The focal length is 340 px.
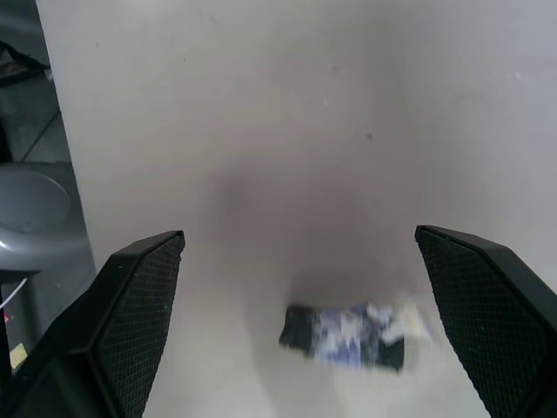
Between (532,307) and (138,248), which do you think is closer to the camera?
(532,307)

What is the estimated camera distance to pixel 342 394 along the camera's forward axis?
0.425 feet

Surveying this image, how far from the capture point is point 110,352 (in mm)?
59

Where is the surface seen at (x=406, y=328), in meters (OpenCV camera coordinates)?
(0.045, 0.041, 0.118)

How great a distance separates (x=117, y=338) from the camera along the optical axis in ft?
0.20

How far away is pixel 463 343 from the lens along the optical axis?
79 millimetres

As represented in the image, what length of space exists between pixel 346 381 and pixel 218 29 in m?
0.16

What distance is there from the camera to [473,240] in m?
0.08

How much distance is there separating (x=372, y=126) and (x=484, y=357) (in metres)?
0.09

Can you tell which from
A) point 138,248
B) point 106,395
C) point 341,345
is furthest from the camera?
point 341,345

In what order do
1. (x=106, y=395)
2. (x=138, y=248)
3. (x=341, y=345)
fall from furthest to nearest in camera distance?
(x=341, y=345)
(x=138, y=248)
(x=106, y=395)

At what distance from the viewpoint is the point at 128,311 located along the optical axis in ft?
0.21

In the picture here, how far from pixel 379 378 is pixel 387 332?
0.02 metres

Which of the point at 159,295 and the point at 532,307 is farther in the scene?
the point at 159,295

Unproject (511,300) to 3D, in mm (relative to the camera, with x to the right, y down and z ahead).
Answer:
(44, 17, 63)

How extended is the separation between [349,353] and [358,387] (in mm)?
22

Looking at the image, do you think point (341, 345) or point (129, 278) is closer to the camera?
point (129, 278)

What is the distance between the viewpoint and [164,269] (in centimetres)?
8.7

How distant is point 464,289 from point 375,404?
69mm

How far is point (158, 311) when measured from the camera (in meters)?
0.08

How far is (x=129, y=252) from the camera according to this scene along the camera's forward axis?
0.08 metres

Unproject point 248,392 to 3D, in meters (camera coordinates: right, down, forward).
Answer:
(-0.010, 0.073, 0.135)
